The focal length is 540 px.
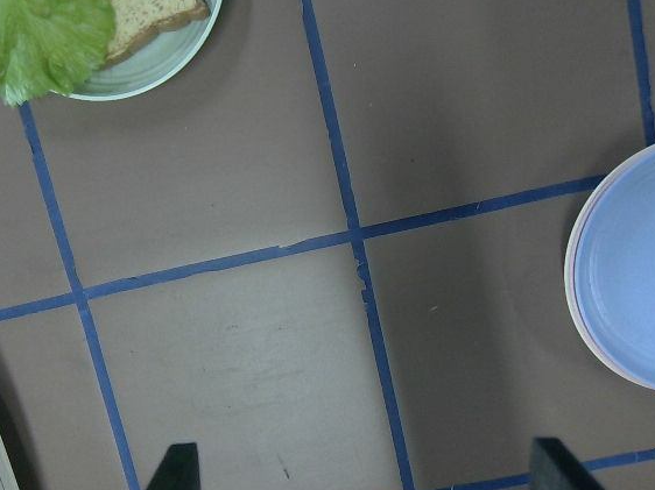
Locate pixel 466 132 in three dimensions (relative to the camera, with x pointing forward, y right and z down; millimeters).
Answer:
(435, 111, -90)

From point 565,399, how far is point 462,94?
0.270 m

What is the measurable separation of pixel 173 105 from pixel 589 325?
375 mm

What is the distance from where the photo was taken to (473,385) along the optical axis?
460 mm

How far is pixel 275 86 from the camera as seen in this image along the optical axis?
436 mm

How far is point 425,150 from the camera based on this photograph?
17.25 inches

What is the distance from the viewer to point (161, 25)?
1.343 feet

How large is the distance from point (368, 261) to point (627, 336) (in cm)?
21.7

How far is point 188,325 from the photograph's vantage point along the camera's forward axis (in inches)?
18.16

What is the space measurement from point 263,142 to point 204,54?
3.29 inches

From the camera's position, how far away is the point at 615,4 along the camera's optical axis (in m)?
0.420

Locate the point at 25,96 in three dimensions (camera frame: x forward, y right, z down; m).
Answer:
(0.401, -0.225, -0.111)

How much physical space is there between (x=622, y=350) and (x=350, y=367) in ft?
0.722

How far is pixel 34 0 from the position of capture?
0.400 meters

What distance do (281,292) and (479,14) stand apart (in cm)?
27.0

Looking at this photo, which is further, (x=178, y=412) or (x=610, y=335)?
(x=178, y=412)

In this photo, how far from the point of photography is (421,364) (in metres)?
0.459

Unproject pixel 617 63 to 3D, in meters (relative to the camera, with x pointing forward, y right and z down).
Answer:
(0.425, 0.224, -0.141)

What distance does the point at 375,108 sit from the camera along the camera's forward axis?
43.5cm

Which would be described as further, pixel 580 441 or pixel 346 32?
pixel 580 441
